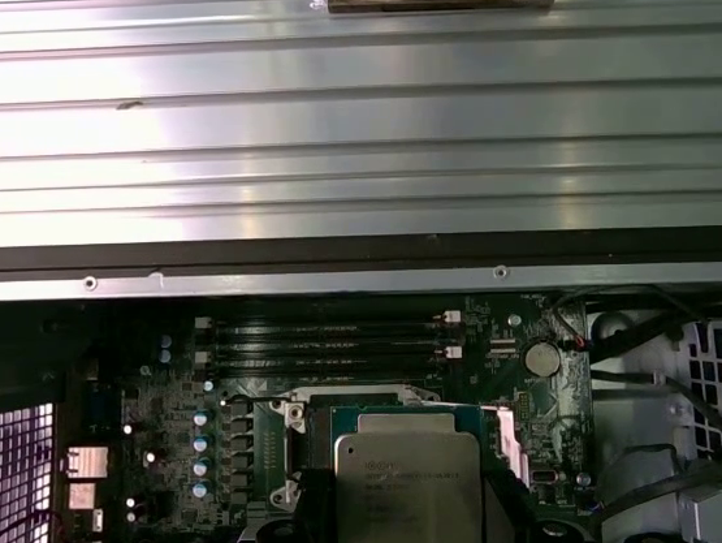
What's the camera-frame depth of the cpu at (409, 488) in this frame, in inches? 5.6 in.
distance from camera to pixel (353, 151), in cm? 35.5 cm.
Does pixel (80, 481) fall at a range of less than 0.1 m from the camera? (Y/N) N.
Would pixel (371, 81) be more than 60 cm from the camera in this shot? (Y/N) N.
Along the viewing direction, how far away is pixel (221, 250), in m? 0.172 m.
